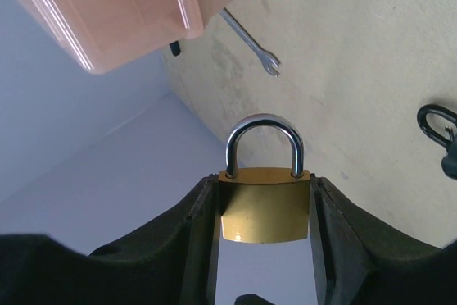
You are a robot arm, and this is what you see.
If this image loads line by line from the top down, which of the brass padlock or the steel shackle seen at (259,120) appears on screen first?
the steel shackle
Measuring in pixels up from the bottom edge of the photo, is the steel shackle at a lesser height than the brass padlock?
no
